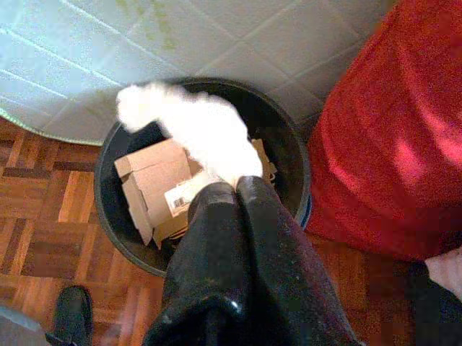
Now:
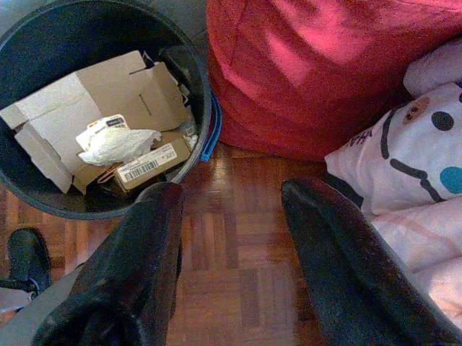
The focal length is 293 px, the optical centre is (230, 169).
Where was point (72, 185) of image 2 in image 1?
[152, 238]
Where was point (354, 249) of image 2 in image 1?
on the gripper
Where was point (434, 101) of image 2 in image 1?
out of view
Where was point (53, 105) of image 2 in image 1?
[154, 161]
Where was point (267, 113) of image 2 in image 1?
[363, 208]
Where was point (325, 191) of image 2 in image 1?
on the gripper
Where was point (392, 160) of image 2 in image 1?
out of view
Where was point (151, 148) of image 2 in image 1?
hidden
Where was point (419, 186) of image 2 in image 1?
out of view
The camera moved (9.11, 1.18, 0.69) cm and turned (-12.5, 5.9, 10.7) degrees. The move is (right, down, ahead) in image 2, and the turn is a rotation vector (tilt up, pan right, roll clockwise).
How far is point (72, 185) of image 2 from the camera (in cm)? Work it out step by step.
Same point in image 1: (152, 238)
Lens distortion: small
Corrected for the turn = (152, 238) rotated by (12.5, -5.9, -10.7) degrees = (130, 190)
Parallax in x = 130 - 72 = 58 px
Pixels from centre = 130 - 230 = -100 px
Depth = (focal length × move right - pixels from centre × move ahead) / parallax = (293 × 9.11 - (-100) × 0.69) / 58 = (2669.23 - (-69)) / 58 = 2738.23 / 58 = 47.2 cm
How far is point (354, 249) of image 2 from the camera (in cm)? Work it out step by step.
Same point in image 1: it moves with the camera, so can't triangulate
Depth ≈ 6.2 cm
